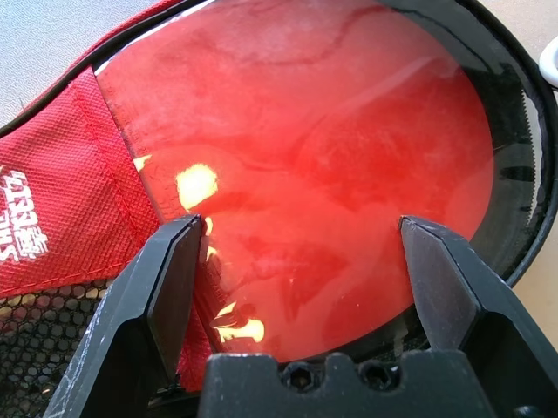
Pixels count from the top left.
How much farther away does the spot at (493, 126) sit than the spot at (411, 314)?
roughly 0.024 metres
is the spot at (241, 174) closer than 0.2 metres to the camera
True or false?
true
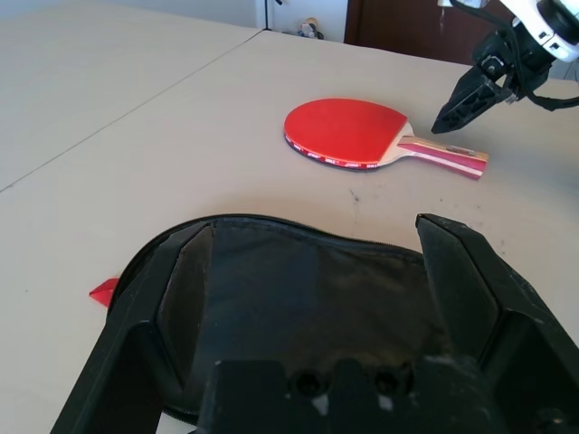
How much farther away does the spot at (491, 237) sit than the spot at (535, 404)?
roughly 0.287 metres
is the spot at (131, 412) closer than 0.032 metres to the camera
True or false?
false
